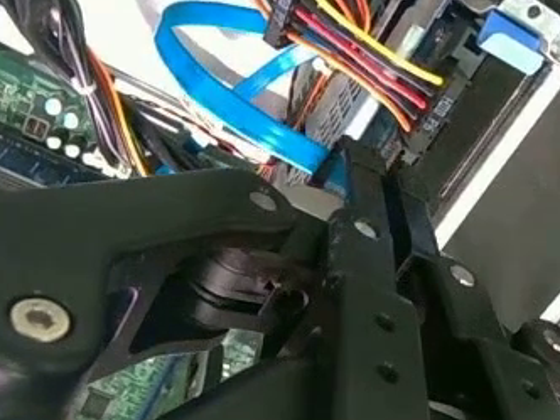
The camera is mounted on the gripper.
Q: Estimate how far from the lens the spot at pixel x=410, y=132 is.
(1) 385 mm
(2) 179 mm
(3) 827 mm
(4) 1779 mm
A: 2
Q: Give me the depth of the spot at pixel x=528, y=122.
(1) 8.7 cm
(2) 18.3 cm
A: 2
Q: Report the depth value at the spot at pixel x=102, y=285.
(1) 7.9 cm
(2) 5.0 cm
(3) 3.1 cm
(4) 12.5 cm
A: 1
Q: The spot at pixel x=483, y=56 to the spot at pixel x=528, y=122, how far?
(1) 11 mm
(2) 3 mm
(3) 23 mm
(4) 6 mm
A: 3
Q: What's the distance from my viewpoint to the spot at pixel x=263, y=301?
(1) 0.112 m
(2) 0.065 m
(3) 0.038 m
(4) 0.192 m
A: 1
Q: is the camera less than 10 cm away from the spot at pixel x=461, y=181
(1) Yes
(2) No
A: 2
